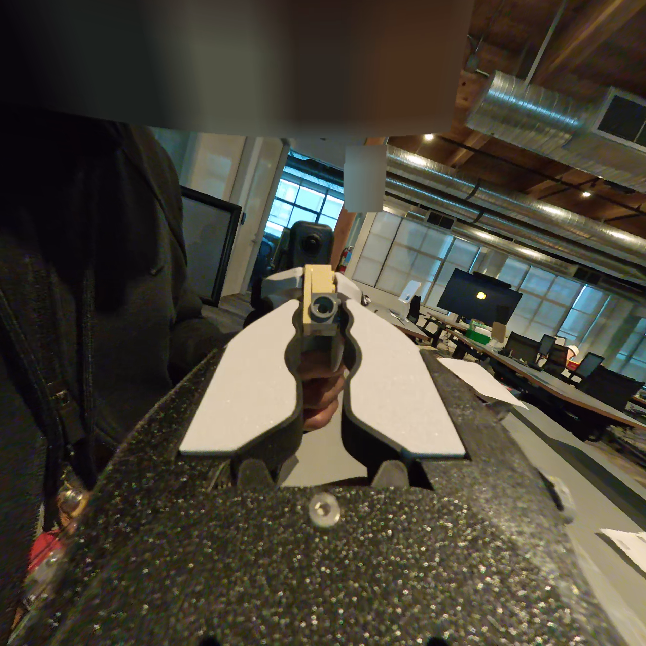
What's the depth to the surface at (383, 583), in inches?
Estimated at 1.6 inches.

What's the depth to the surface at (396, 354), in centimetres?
It's roughly 9.3 centimetres from the lens.

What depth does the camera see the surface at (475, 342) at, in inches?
The camera is 141.1 inches from the surface at (475, 342).

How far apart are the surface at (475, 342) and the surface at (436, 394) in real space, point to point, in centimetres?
Estimated: 403.4 centimetres.

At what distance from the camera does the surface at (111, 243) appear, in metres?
The camera is 0.197 metres from the surface at (111, 243).

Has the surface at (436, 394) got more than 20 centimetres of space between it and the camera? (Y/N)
N

